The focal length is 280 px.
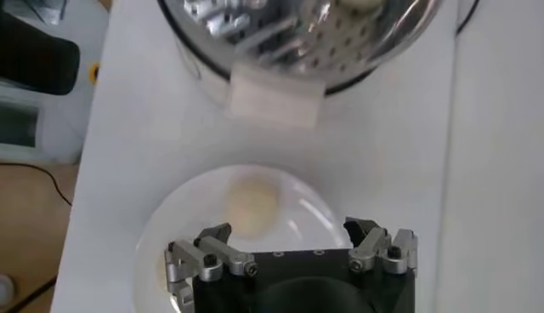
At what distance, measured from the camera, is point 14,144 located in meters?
0.801

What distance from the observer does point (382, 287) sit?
0.137 m

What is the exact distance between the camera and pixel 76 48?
84.4 cm

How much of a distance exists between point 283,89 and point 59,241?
1.103 m

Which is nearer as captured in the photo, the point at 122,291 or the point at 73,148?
the point at 122,291

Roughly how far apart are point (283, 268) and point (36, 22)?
1.152 meters

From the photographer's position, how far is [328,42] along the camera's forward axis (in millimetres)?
318

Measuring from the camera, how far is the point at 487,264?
51.5 cm

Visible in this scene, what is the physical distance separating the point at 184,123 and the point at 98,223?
0.181 m

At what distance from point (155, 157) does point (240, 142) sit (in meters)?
0.126

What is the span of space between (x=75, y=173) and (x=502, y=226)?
4.079ft

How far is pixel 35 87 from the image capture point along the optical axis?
78.4 centimetres

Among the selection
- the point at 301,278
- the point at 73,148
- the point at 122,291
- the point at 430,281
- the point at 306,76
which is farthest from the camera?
the point at 73,148

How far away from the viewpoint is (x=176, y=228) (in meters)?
0.398

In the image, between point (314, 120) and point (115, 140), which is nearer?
point (314, 120)

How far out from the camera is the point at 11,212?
0.944 meters

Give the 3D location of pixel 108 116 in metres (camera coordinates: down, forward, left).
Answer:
(-0.065, 0.396, 0.237)

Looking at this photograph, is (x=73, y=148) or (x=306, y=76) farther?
(x=73, y=148)

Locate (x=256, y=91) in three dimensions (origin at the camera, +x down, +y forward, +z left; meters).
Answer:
(-0.063, 0.251, 0.016)

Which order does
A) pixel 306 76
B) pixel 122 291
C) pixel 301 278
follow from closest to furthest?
pixel 301 278 < pixel 306 76 < pixel 122 291

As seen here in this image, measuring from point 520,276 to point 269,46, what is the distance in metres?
0.631

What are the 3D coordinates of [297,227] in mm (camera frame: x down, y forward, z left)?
(103, 441, -35)

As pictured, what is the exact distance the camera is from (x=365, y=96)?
1.620ft
